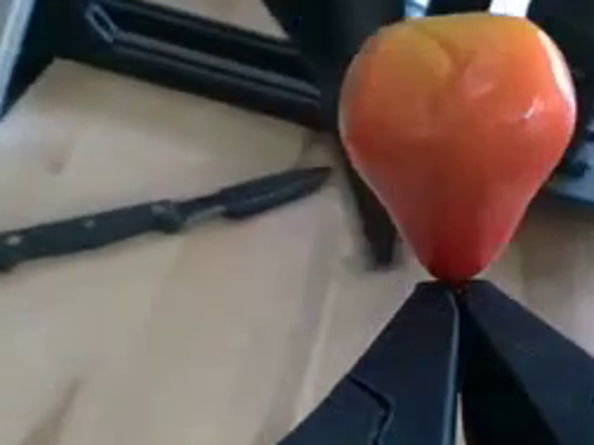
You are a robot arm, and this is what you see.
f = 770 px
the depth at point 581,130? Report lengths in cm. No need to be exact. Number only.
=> 53
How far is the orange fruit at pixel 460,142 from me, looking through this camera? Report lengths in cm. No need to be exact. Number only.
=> 9
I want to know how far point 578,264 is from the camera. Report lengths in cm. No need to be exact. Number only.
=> 50
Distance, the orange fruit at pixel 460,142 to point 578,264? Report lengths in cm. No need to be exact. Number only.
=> 45
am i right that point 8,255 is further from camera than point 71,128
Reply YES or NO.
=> NO
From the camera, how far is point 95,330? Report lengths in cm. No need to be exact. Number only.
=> 41
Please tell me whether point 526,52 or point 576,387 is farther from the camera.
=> point 526,52
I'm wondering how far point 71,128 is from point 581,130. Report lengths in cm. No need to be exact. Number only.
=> 35
